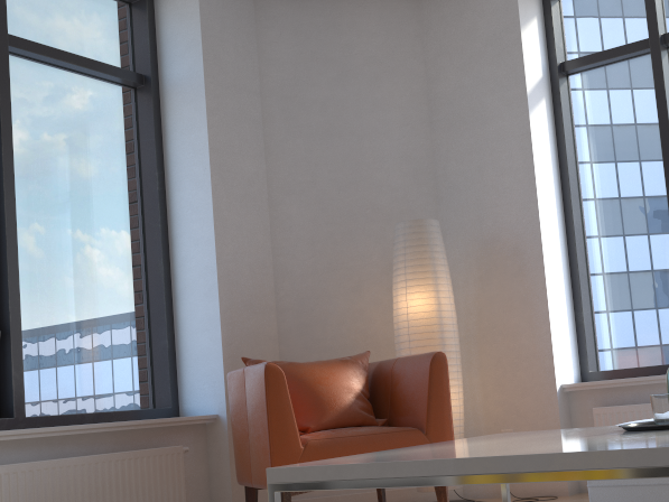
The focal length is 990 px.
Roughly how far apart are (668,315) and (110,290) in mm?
3045

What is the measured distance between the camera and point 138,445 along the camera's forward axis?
491 centimetres

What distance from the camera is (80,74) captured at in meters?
5.43

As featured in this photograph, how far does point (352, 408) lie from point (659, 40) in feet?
8.91

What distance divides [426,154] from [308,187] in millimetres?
735

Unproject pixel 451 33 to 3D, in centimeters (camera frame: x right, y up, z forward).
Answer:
(69, 129, 592)

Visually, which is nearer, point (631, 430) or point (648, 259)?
point (631, 430)

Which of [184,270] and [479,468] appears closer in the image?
[479,468]

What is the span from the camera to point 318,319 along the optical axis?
567 centimetres

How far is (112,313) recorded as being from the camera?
533cm

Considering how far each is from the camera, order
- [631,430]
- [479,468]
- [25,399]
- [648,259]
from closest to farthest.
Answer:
1. [479,468]
2. [631,430]
3. [25,399]
4. [648,259]

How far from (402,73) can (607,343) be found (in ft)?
6.59

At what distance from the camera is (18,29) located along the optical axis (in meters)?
5.17

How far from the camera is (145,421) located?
4847 mm

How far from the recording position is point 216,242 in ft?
17.6

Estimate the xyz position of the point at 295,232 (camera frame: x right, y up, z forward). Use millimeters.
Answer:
(-220, 104, 5737)

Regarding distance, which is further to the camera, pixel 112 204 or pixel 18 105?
pixel 112 204

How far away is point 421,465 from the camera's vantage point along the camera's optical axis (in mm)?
1950

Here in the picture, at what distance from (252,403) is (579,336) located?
2.17m

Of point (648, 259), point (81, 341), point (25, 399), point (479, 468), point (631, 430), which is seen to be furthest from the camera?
point (648, 259)

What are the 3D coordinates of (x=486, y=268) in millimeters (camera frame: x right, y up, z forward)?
(871, -98, 5635)

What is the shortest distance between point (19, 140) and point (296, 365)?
1759 millimetres

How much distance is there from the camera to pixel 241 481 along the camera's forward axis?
4.71 m
